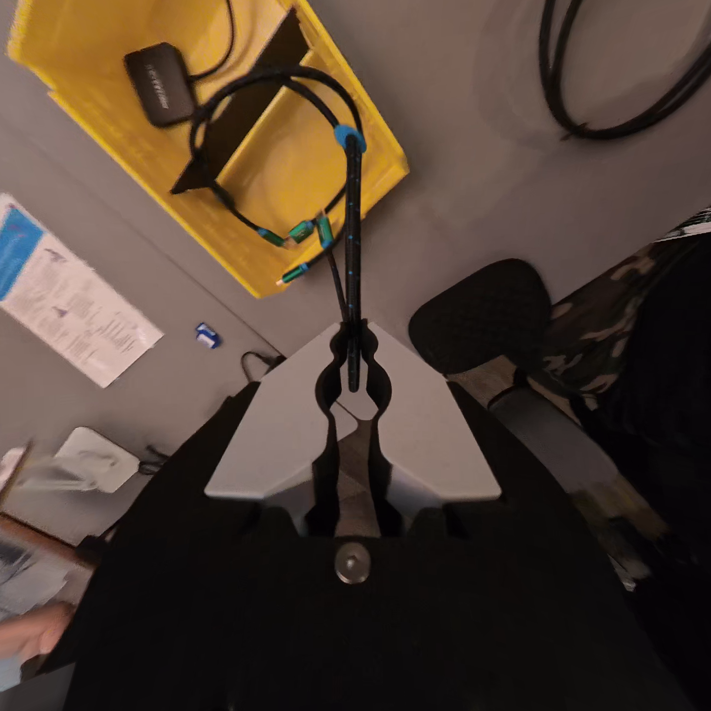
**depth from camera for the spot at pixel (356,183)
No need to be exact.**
It's roughly 13 centimetres from the lens.

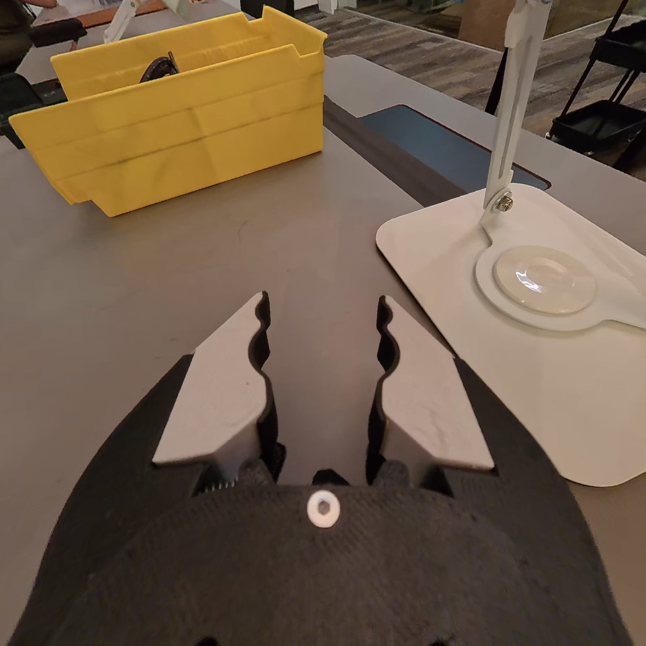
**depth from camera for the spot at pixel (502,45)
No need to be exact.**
It's roughly 224 centimetres from the lens.

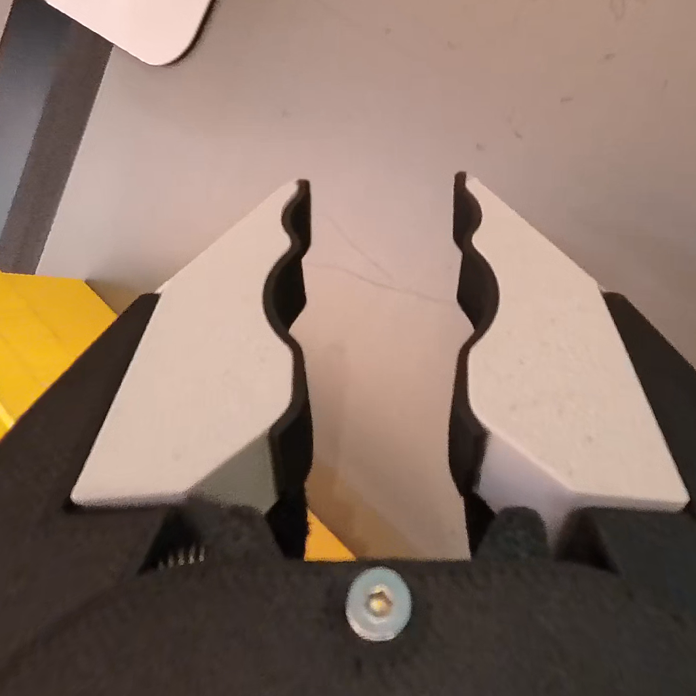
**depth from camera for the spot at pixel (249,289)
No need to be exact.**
It's roughly 9 centimetres from the lens.

